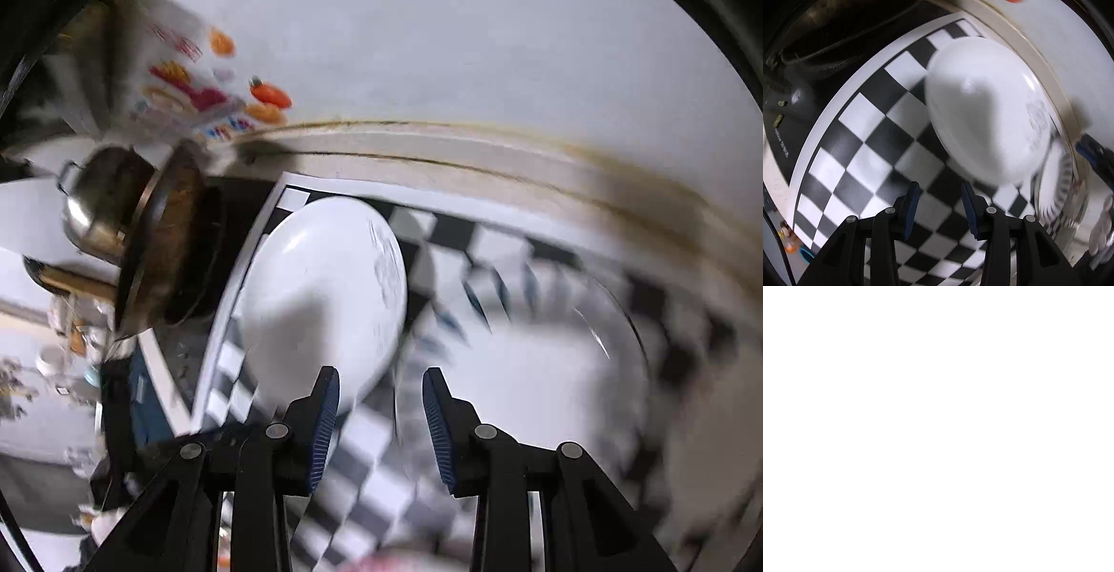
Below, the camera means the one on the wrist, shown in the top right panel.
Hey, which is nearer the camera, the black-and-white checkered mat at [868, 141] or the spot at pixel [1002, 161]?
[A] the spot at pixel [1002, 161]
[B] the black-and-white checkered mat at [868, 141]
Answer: B
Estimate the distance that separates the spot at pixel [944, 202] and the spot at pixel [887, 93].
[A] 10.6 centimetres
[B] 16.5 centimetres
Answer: A
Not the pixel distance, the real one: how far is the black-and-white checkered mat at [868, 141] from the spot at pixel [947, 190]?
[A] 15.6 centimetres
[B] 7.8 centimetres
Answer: B
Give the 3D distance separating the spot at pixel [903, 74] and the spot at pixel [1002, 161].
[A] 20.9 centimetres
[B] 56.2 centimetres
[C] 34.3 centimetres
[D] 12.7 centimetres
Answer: D
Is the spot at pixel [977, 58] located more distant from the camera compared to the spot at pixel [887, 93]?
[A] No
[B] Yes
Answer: B
